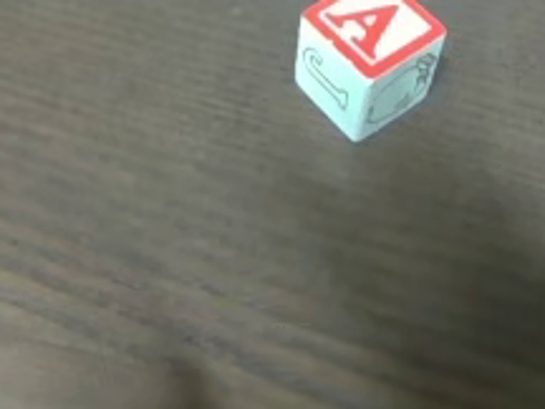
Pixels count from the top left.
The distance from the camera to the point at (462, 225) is 22.6 centimeters.
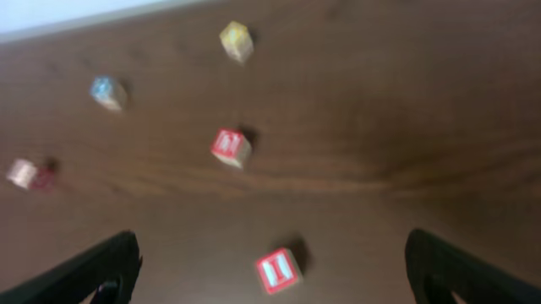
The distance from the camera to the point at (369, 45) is 34.8 centimeters.
